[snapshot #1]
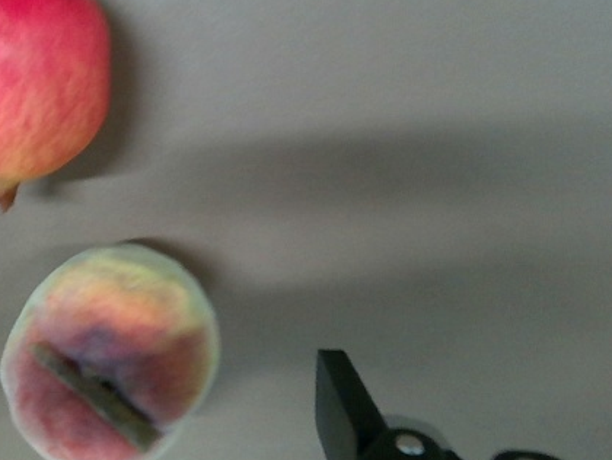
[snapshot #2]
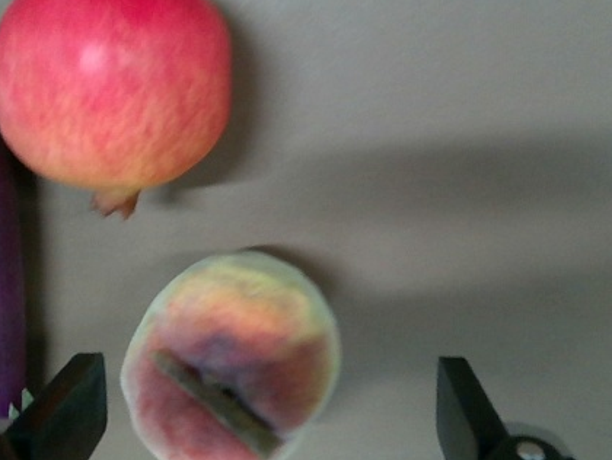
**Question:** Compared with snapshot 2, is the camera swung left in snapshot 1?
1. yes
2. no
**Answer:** 2

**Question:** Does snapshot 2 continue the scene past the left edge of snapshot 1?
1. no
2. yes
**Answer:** 2

